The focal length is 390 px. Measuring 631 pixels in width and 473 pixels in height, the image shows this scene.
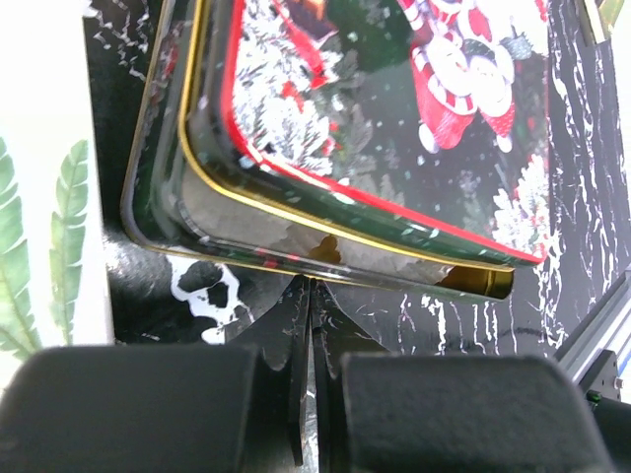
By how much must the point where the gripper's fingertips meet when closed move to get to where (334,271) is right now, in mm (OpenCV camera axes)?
(8, -8, -13)

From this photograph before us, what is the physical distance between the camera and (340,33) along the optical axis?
10.2 centimetres

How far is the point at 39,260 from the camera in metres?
0.113

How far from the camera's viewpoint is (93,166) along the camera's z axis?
109 mm

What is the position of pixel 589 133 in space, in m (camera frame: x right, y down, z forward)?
(0.293, -0.115, 0.409)

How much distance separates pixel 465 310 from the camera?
0.849ft

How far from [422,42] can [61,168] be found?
0.393 ft

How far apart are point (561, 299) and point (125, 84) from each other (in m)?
0.387

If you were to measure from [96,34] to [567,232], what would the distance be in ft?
1.325

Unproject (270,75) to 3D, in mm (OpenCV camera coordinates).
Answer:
(-10, -37, 85)

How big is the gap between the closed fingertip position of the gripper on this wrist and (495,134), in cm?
9.5

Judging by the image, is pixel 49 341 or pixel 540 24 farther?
pixel 540 24

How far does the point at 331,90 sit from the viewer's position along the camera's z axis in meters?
0.097

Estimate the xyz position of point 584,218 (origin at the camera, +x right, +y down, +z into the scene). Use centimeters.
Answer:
(27.9, -2.3, 39.8)

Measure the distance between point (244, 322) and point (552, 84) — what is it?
0.365 metres

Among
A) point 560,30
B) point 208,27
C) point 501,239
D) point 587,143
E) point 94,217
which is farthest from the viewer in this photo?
point 587,143

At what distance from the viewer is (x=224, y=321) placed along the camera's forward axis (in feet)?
0.502

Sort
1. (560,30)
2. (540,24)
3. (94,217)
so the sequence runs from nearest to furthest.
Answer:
(94,217)
(540,24)
(560,30)

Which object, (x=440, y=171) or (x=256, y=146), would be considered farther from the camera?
(x=440, y=171)

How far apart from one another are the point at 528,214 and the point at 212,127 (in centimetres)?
13.6

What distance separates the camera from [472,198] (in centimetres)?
13.2

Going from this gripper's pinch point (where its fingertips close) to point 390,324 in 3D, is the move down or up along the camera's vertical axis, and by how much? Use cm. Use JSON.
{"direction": "down", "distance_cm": 2.8}

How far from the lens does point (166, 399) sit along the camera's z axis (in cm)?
3.1

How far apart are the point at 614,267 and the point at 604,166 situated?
0.122 metres

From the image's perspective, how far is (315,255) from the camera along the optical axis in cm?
12.5

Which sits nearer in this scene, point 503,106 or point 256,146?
point 256,146

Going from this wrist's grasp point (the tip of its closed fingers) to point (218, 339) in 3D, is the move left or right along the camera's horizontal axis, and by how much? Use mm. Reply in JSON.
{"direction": "left", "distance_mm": 37}
